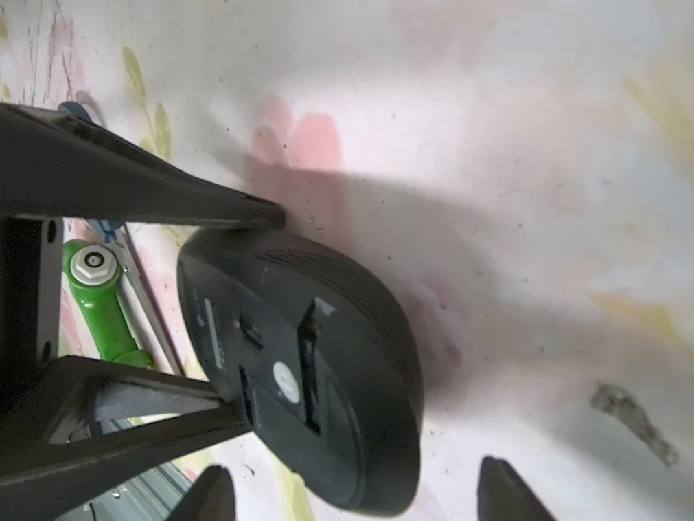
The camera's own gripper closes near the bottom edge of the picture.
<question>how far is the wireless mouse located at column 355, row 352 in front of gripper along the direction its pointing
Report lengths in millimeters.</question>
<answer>15 mm.</answer>
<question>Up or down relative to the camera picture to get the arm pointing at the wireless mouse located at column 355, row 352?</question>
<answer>Up.</answer>
